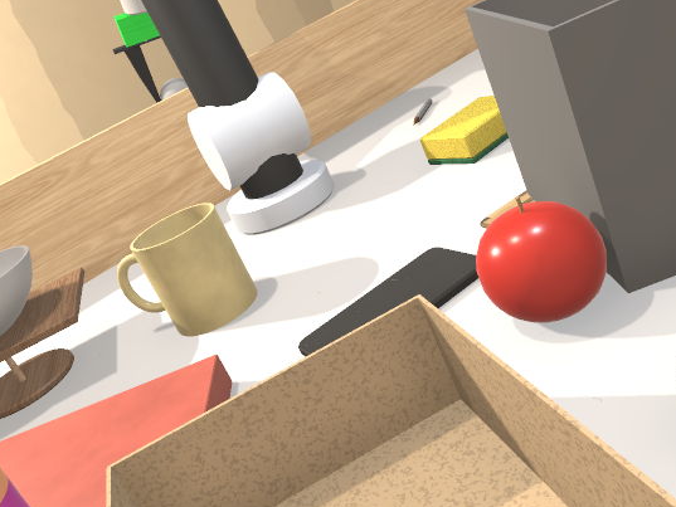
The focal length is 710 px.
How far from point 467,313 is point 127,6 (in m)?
0.75

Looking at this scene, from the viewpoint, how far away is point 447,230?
630 millimetres

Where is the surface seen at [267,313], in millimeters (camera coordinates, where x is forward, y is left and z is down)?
(630, 63, 54)

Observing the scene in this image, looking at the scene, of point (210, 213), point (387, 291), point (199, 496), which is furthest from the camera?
point (210, 213)

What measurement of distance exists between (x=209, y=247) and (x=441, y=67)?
72.2 centimetres

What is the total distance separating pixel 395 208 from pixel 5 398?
0.43m

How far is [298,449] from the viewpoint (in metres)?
0.39

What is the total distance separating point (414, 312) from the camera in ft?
1.28

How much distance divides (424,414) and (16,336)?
0.42m

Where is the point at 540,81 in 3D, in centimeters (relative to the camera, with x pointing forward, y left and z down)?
(43.3, -12.3, -10.5)

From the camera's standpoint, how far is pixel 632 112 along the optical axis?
0.40 meters

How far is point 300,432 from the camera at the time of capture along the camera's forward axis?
0.39 metres

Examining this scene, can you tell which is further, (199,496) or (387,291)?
(387,291)

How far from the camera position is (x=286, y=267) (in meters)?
0.71

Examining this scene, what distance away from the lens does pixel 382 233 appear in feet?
2.25

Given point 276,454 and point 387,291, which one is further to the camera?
point 387,291

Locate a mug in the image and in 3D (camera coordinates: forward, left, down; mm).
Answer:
[190, 271], at (622, 131, 16)

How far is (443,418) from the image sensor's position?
40.5 cm

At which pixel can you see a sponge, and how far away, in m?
(466, 133), 0.740 m
